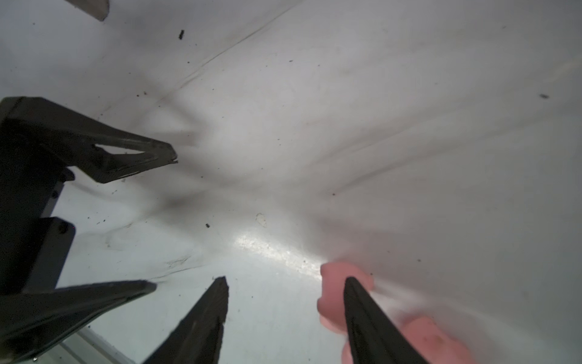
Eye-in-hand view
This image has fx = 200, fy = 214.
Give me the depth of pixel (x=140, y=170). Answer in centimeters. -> 15.6 cm
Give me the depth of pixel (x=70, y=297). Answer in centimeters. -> 8.8 cm
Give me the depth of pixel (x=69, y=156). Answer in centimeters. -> 14.0 cm
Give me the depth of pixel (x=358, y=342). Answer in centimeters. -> 8.0 cm
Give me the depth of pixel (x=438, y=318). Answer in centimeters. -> 11.9 cm
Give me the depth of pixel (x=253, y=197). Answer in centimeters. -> 15.9 cm
